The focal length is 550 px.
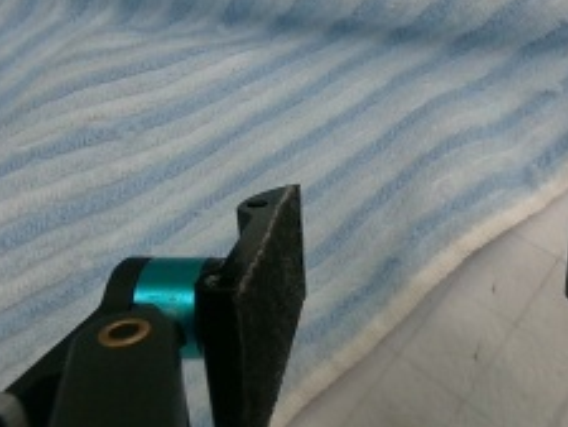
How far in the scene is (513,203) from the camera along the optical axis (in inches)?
6.02

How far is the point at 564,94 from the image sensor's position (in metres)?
0.17

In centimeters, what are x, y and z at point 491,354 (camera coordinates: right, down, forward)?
(5.2, 3.5, 13.1)

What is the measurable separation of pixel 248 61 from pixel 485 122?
0.09m

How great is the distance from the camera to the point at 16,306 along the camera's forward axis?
16.8 centimetres

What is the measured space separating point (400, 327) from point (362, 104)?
8.2 cm

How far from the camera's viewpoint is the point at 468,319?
0.14m

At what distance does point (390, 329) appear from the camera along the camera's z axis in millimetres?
140

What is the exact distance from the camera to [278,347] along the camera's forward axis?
0.293 ft

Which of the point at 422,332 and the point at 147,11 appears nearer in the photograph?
the point at 422,332

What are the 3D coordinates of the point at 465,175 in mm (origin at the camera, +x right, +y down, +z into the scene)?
(56, -12, 162)

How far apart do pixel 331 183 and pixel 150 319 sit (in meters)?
0.10

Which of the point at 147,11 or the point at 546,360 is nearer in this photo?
the point at 546,360

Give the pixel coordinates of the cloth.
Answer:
[225, 56]

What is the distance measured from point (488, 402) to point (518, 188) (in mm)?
65

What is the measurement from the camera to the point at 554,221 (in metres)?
0.15

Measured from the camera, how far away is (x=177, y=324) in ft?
0.25
